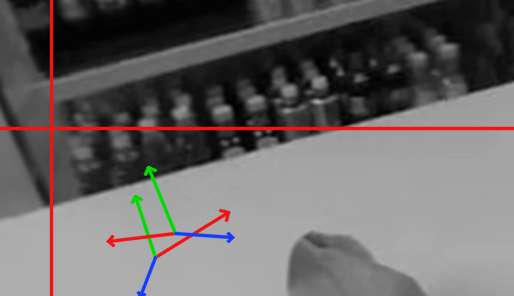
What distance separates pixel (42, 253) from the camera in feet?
Around 1.8 ft.
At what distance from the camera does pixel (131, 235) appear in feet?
Around 1.8 ft.
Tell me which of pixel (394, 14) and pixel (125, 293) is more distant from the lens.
Pixel (394, 14).
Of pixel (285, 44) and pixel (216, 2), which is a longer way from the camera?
Pixel (285, 44).
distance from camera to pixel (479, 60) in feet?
Around 4.4 ft.
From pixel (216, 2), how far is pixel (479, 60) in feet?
Around 1.8 ft.
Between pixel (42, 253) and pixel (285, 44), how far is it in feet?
Around 3.4 ft.
